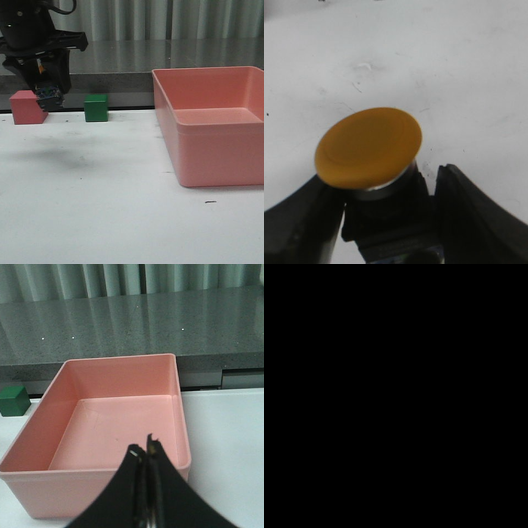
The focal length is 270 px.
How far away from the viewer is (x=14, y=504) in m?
0.417

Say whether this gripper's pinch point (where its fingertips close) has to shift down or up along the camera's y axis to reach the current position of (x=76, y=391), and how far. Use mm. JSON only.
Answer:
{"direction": "up", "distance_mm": 39}

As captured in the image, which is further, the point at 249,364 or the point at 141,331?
the point at 141,331

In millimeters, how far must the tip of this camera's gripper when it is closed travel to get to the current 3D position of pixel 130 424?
422

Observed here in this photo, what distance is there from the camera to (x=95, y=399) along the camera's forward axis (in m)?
0.629

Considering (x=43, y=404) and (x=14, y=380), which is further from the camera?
(x=14, y=380)

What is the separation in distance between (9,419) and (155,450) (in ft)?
1.886

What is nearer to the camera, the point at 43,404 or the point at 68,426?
the point at 43,404

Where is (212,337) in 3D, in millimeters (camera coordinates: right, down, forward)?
(195, -142, 649)

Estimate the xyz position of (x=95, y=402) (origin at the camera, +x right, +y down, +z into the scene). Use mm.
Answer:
(-83, 15, 616)

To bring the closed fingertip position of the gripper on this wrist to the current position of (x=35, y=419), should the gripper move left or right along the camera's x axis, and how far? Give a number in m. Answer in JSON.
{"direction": "left", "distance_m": 0.158}

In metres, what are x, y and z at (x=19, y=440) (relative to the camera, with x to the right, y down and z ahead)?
(-0.157, 0.061, 0.385)

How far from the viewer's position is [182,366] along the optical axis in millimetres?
597

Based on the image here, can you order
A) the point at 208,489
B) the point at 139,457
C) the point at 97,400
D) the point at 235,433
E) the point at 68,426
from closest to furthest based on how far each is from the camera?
the point at 139,457 → the point at 208,489 → the point at 235,433 → the point at 68,426 → the point at 97,400

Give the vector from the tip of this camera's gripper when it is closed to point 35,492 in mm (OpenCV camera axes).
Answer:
(-128, 92, 234)

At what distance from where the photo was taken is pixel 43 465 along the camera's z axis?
17.64 inches

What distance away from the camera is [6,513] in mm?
406

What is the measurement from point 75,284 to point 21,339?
0.494 m

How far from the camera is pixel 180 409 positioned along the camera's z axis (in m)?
0.399

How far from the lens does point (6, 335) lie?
31.48 inches

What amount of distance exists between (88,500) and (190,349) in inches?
15.39

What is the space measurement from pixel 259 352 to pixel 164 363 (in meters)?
0.200

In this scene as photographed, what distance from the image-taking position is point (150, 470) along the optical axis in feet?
0.300

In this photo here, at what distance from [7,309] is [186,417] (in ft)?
2.870

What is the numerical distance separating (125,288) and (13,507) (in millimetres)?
955

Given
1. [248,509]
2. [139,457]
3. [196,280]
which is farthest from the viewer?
[196,280]

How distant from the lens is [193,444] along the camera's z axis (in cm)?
47.9
